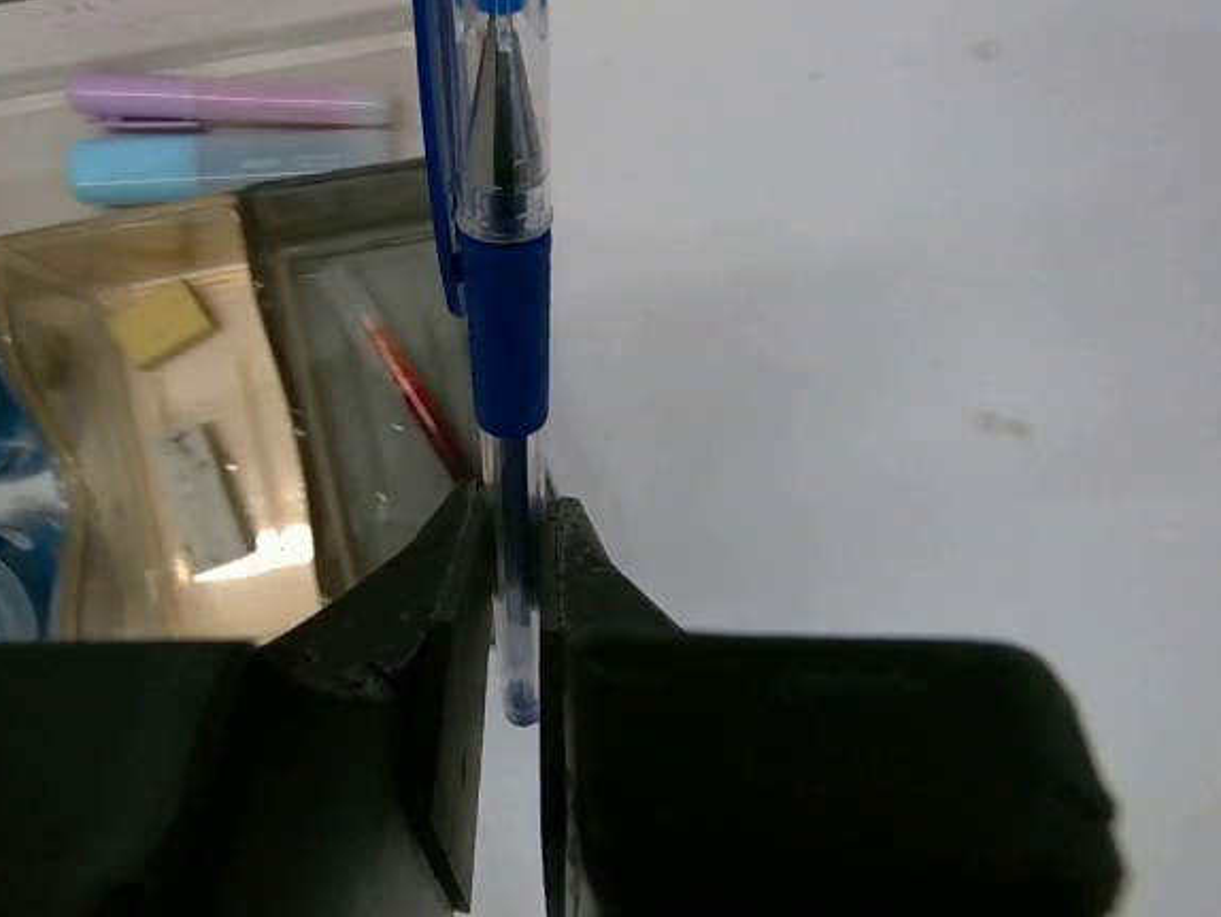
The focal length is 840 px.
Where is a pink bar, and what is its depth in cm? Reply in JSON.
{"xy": [224, 103], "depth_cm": 31.0}
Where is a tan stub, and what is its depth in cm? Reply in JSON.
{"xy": [160, 322], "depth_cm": 31.0}
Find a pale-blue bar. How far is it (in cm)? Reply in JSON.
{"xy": [224, 164], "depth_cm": 31.2}
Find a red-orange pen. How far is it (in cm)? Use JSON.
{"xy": [415, 396], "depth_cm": 33.3}
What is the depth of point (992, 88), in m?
0.370
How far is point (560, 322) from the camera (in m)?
0.342
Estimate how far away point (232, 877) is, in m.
0.035
